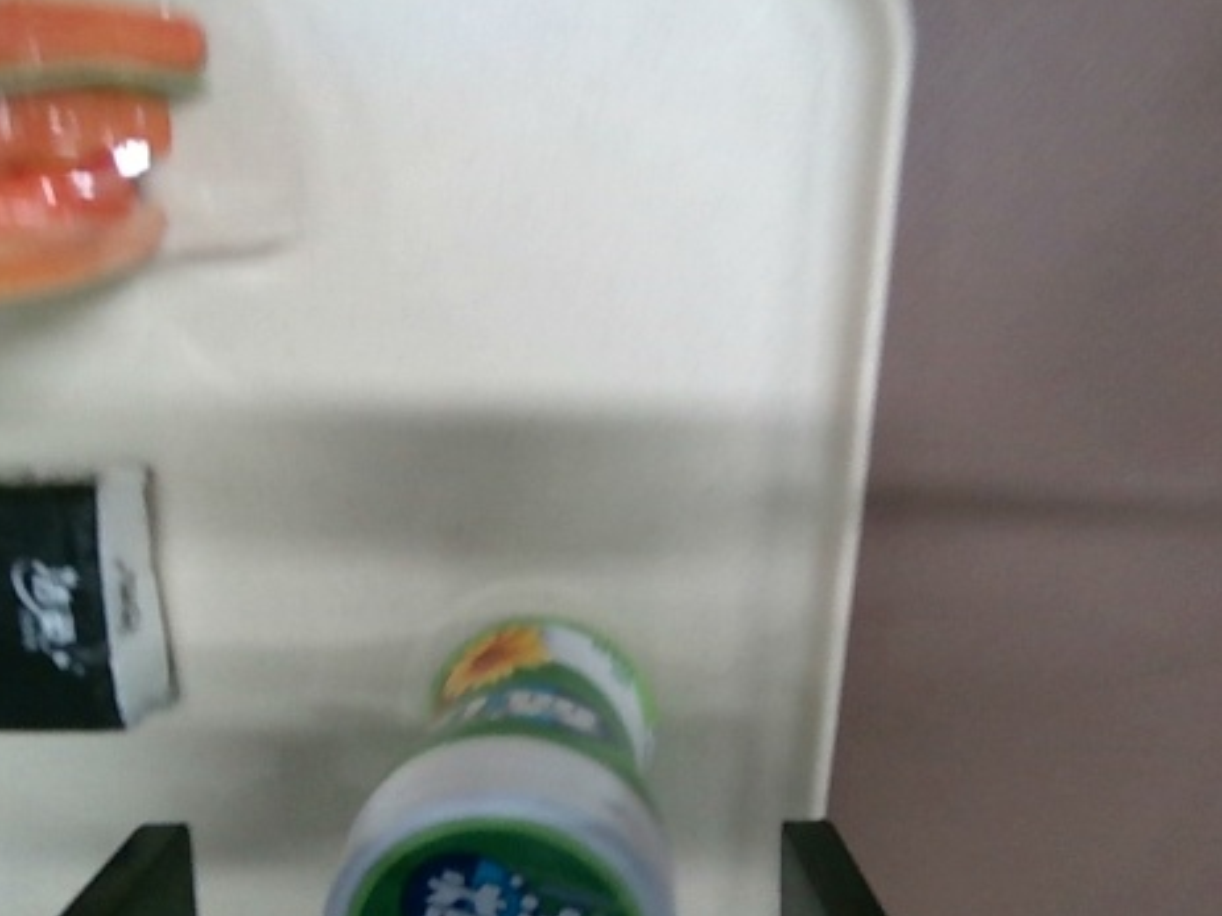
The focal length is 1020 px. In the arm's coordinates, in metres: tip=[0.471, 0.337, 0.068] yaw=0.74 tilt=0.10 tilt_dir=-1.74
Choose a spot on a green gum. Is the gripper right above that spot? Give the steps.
Green gum: at (518, 888)
Spot straight below the gripper: (496, 833)
Error right in the picture ≈ 0.004 m
Error up in the picture ≈ -0.004 m
Picture right, in the arm's axes = (cos(yaw), sin(yaw)) = (cos(0.74), sin(0.74)) = (0.738, 0.674)
Picture up, in the arm's axes = (-sin(yaw), cos(yaw)) = (-0.674, 0.738)
Move = error right · picture right + error up · picture up = 0.004 · (0.738, 0.674) + (-0.004) · (-0.674, 0.738) = (0.006, 0.000) m
Goal = tip + move = (0.471, 0.337) + (0.006, 0.000) = (0.477, 0.337) m
Distance to move = √(0.006² + 0.000²) = 0.006 m
Lined up (within 0.02 m)? 0.006 < 0.02, so yes
